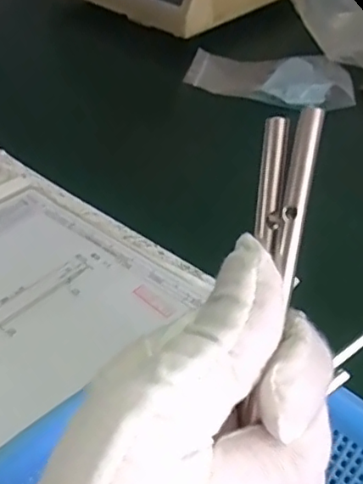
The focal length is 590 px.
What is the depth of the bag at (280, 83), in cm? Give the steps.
Endpoints: (183, 77), (353, 88)
Actual size: about 19.0 cm
Size in pixels = sqrt((353 - 183)^2 + (88 - 77)^2) = 170 px
Distance from the camera = focal length * actual size / size in pixels = 590 * 19.0 / 170 = 65.9 cm
